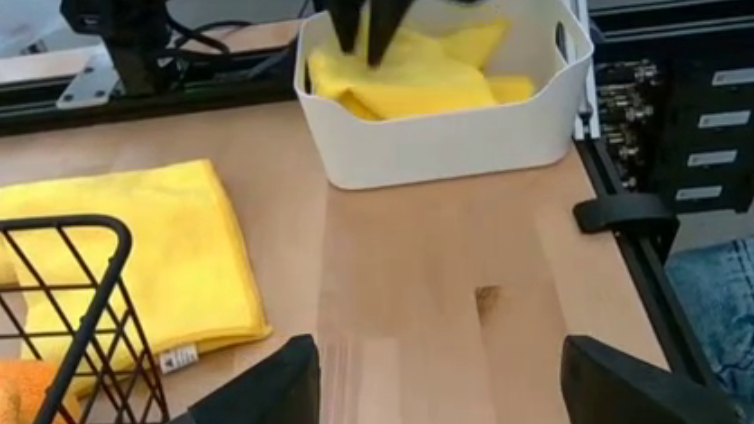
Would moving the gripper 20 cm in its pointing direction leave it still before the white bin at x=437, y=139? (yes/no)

yes

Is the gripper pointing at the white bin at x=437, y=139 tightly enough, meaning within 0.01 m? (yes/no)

no

